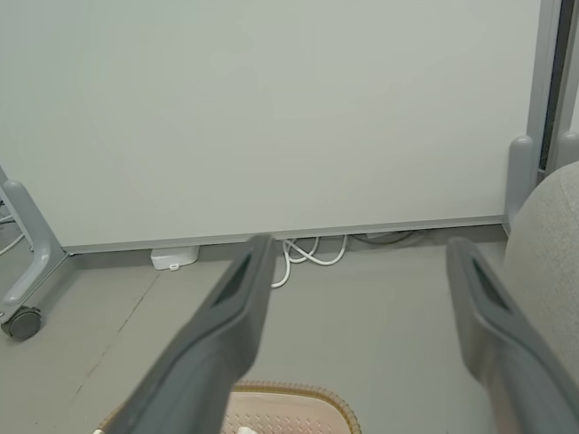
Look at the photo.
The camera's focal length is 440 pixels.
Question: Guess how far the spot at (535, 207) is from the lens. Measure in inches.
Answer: 16.9 inches

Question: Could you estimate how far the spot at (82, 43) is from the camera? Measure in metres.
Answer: 0.734 metres

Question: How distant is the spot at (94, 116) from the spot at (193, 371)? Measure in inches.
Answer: 32.3 inches

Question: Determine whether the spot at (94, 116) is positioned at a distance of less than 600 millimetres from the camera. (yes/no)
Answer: no

